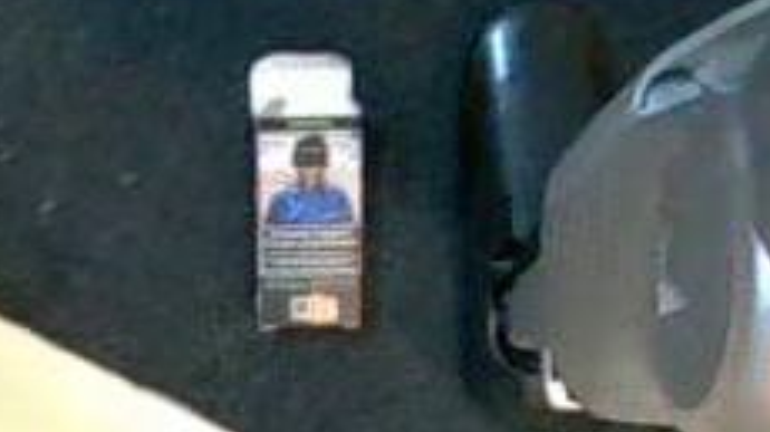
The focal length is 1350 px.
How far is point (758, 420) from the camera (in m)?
0.255
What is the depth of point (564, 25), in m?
0.576
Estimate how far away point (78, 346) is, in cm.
64.1
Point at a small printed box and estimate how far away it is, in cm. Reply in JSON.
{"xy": [306, 112], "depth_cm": 59.8}
